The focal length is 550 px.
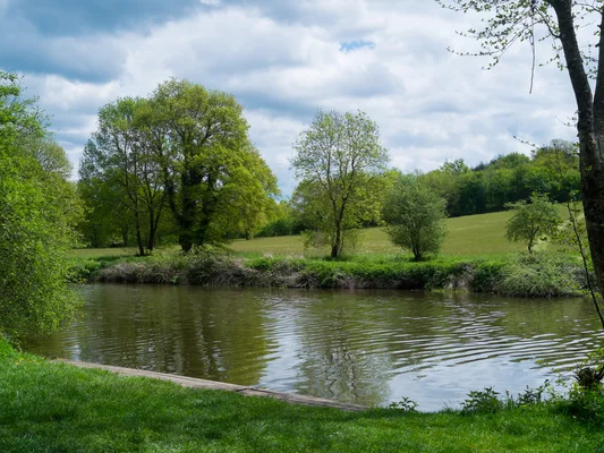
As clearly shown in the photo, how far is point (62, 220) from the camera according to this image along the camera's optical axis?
1515cm

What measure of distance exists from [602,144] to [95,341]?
14236 millimetres

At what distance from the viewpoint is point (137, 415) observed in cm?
617

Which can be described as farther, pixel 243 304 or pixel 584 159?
pixel 243 304

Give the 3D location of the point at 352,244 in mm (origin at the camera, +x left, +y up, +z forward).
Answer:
(-3621, -1249, 39170)

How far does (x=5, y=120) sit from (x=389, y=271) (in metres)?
22.4

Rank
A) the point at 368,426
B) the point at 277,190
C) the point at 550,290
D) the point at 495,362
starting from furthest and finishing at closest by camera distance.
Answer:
the point at 277,190 → the point at 550,290 → the point at 495,362 → the point at 368,426

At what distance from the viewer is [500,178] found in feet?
257

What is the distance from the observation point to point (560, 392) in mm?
9841

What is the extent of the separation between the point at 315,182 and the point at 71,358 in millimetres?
28127

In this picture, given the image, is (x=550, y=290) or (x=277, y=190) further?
(x=277, y=190)

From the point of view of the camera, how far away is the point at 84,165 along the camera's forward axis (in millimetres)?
48017

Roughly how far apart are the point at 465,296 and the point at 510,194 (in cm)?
5286

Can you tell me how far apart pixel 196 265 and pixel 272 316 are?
53.6 feet

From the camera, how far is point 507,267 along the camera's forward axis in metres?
26.7

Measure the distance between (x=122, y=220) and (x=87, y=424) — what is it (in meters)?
42.7

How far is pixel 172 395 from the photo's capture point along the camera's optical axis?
7.36 metres

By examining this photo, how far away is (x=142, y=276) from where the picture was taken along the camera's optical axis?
124 feet

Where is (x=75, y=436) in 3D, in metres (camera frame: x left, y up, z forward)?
(2.20, -2.04, 5.28)

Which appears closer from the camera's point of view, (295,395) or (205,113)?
(295,395)

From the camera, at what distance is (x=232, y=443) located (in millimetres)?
5379

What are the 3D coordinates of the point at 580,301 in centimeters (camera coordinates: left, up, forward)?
(-1165, -315, 2326)

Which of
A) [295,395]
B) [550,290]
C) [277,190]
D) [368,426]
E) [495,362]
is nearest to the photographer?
[368,426]
